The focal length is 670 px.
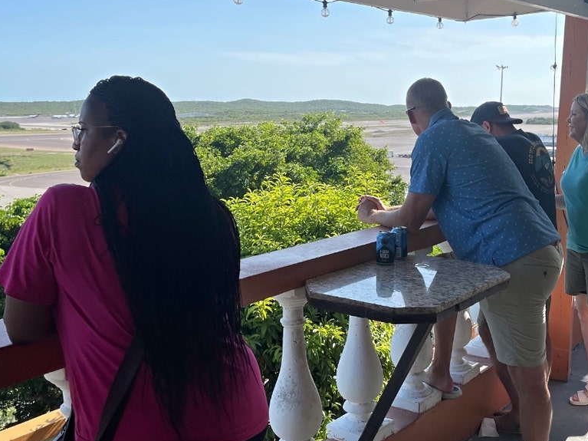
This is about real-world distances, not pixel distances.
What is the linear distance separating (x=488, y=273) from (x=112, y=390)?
142 cm

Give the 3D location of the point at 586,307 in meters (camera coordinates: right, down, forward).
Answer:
(1.62, 0.48, 3.62)

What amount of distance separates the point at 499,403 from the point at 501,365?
0.54 meters

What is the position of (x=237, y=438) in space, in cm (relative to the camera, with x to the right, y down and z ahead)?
(-12, 47, 145)

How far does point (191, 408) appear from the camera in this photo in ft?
4.49

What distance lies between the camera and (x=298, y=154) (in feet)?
43.7

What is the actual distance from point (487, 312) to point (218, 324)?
1.51 metres

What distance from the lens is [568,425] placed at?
3373mm

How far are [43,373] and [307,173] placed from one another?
11048mm

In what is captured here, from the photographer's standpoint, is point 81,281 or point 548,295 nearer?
point 81,281

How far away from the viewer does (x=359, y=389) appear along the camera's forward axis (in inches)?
102

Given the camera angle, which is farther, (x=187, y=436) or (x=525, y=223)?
(x=525, y=223)

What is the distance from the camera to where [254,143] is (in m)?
13.3

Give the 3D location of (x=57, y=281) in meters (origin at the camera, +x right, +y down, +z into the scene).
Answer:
(-0.44, 0.11, 1.29)

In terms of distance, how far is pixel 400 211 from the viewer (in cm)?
259

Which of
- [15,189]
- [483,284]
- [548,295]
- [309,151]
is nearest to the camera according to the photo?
[483,284]

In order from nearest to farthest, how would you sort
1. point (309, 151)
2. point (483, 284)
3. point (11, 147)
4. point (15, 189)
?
1. point (483, 284)
2. point (309, 151)
3. point (15, 189)
4. point (11, 147)

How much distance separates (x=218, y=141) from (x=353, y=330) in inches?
457

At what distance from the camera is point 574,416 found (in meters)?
3.47

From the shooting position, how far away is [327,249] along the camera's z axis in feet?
8.08

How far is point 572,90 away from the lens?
387 centimetres

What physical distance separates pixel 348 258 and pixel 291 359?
0.43 meters

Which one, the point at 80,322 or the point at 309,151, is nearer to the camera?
the point at 80,322
